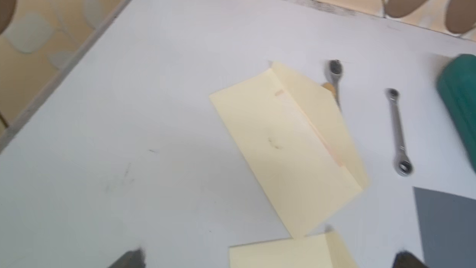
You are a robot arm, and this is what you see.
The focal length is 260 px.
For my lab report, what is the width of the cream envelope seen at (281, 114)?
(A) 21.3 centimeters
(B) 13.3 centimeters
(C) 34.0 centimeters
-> B
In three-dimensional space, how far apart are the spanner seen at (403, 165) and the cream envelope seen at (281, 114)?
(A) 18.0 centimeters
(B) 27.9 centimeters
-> A
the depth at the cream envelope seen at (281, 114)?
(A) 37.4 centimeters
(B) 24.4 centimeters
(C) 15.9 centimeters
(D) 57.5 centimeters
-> A
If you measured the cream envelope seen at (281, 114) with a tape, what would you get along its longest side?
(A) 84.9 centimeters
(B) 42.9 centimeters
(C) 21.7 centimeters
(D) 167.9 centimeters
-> C
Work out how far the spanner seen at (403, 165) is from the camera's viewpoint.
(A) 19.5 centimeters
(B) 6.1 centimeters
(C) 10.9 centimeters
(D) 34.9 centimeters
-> D
